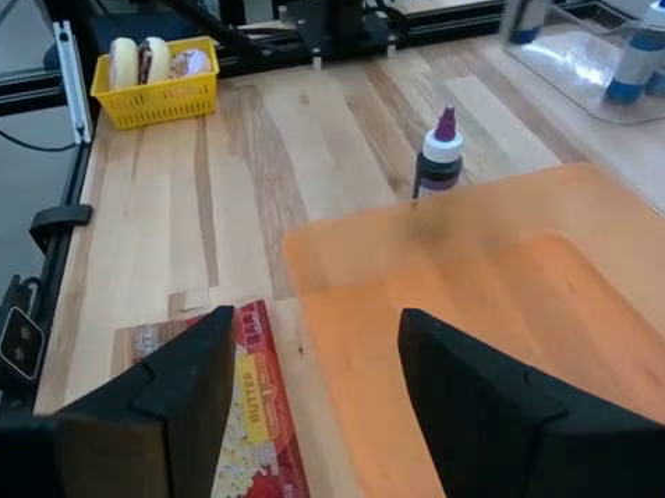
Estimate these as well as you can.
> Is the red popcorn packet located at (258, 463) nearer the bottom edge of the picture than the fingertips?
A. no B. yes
B.
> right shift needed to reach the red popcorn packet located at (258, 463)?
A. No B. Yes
A.
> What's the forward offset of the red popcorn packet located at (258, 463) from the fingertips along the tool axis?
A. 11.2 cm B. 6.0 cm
A.
